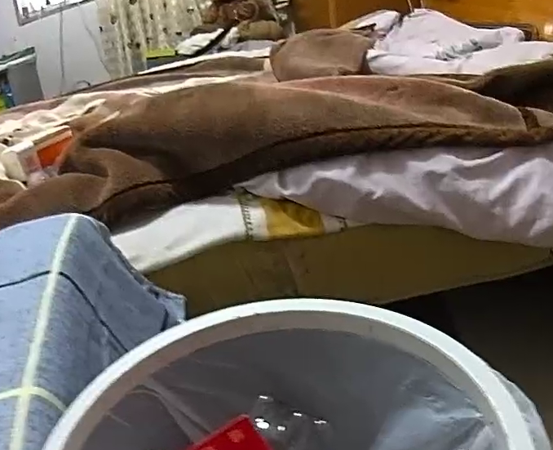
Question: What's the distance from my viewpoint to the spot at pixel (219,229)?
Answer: Roughly 68.7 cm

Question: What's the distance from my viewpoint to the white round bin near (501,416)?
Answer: Roughly 19.9 cm

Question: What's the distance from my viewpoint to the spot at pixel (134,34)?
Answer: Roughly 252.1 cm

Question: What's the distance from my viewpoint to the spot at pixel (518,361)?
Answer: Roughly 88.1 cm

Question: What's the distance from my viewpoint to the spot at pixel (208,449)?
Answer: Roughly 21.5 cm

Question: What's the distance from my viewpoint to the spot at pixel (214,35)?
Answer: Roughly 239.9 cm

